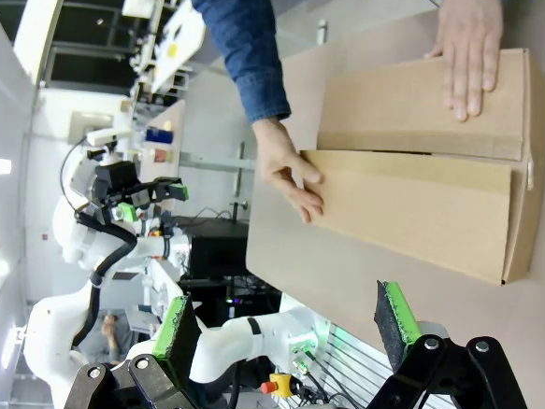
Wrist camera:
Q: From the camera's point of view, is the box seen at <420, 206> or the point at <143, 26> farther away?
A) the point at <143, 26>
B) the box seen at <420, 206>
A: A) the point at <143, 26>
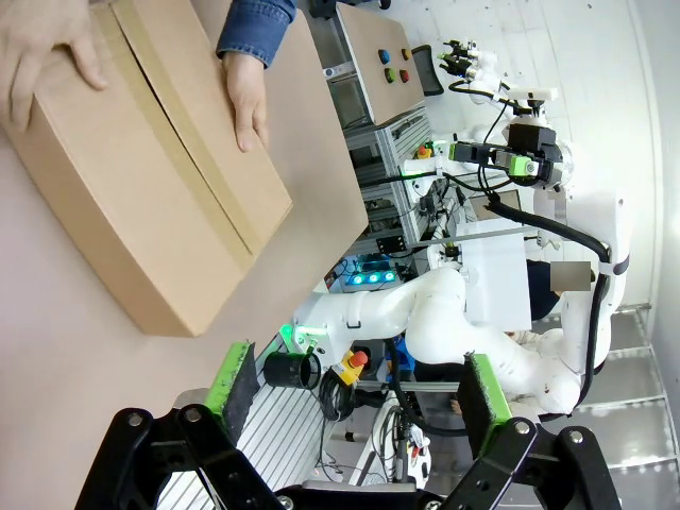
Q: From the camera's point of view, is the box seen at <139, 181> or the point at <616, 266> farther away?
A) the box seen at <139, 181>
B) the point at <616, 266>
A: B) the point at <616, 266>
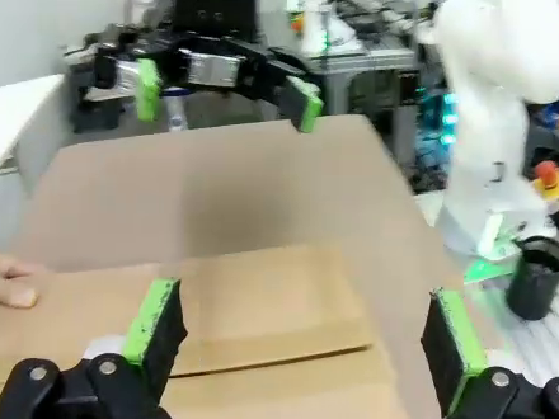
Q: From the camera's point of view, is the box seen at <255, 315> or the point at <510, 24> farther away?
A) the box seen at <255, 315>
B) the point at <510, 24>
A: B) the point at <510, 24>
